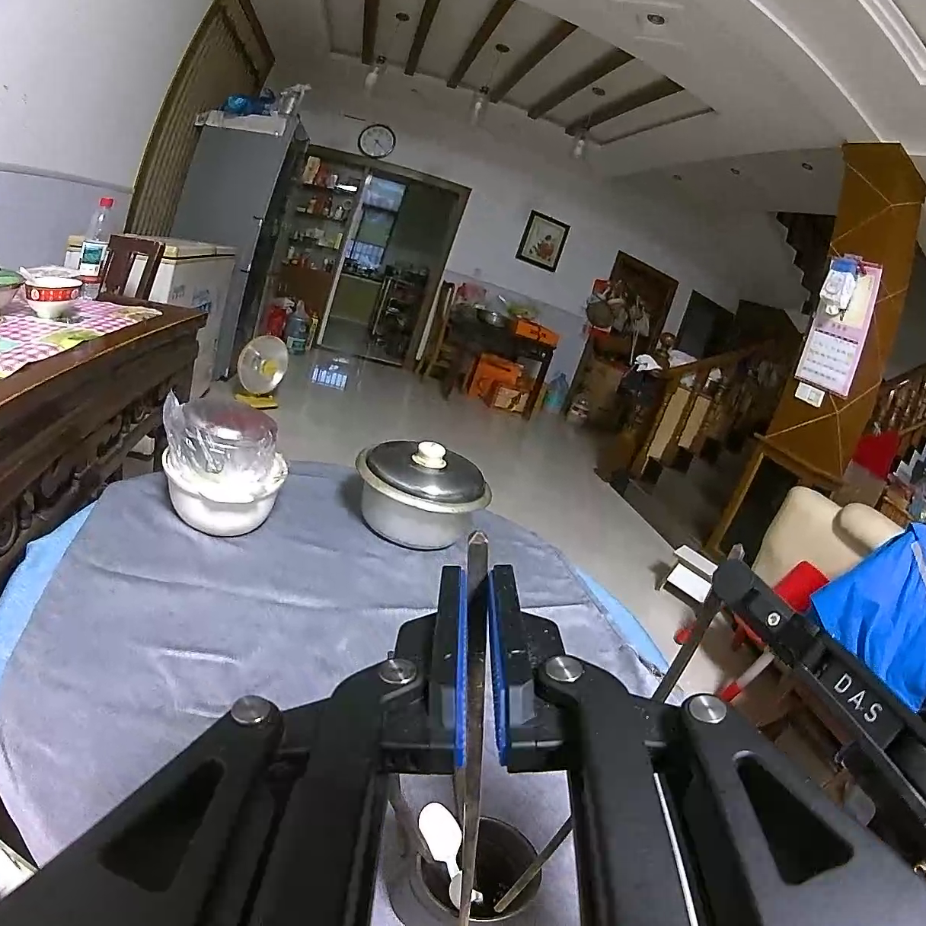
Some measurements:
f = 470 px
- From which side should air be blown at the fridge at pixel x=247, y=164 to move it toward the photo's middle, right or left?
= left
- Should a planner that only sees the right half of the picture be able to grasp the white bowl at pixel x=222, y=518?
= no
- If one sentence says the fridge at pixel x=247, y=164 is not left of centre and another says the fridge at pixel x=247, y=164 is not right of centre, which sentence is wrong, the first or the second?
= the first
